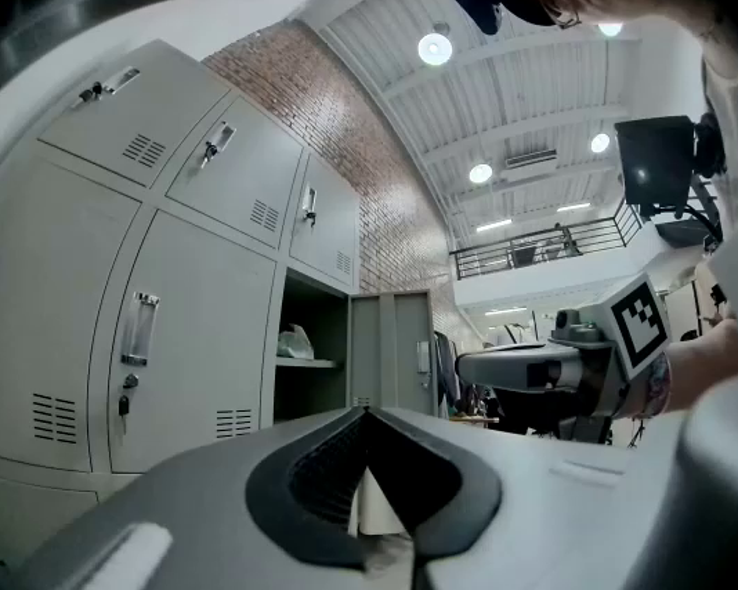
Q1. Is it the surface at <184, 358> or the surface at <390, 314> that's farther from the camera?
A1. surface at <390, 314>

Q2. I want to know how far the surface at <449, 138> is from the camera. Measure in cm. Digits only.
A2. 368.1

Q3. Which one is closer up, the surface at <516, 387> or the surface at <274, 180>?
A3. surface at <516, 387>

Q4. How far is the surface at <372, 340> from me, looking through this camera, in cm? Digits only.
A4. 60.3

